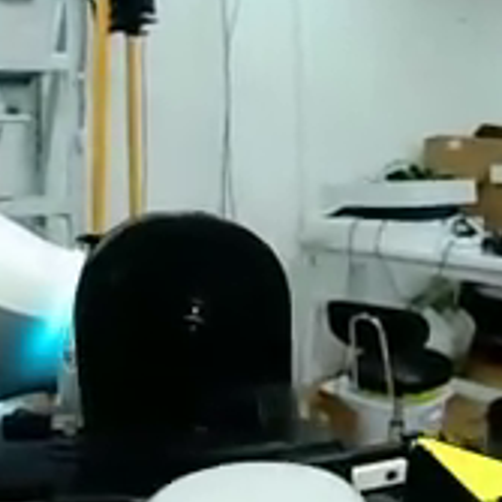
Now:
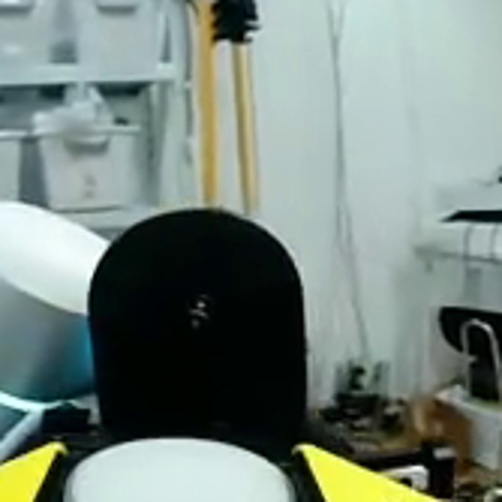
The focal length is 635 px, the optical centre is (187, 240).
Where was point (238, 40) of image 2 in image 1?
[134, 32]
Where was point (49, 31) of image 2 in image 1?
out of view
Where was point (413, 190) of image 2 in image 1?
[298, 186]
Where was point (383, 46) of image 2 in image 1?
[275, 44]
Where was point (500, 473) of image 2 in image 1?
hidden
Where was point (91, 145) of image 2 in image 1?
out of view
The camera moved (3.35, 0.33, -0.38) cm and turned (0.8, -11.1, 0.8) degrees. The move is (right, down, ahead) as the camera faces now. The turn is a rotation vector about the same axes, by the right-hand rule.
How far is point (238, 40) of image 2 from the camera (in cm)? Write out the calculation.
Match in image 1: (134, 32)
Lens distortion: too large to triangulate
Depth by eye ≈ 188.4 cm
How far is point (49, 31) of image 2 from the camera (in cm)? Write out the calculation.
Match in image 1: out of view, so can't triangulate
Depth by eye ≈ 170.3 cm
